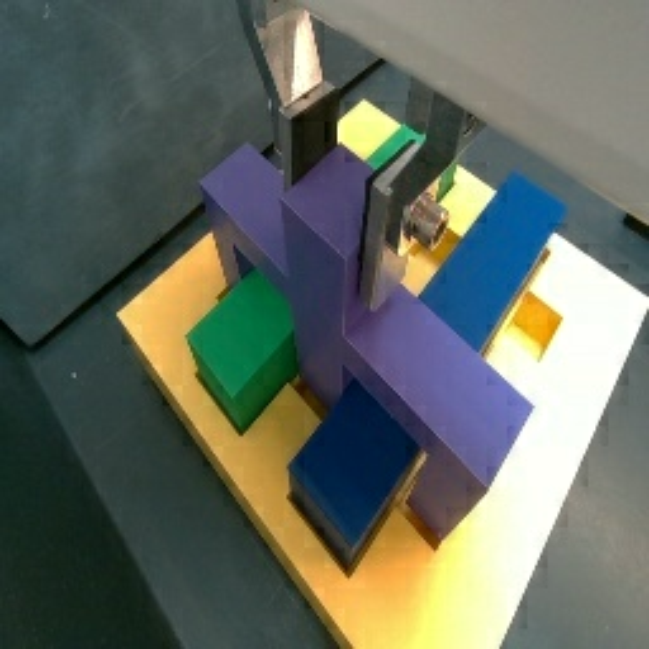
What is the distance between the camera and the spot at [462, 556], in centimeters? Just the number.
17.6
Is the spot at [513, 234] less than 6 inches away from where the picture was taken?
no
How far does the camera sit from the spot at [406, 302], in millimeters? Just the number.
158
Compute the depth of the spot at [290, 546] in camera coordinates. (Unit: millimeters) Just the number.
180
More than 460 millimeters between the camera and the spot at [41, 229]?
no
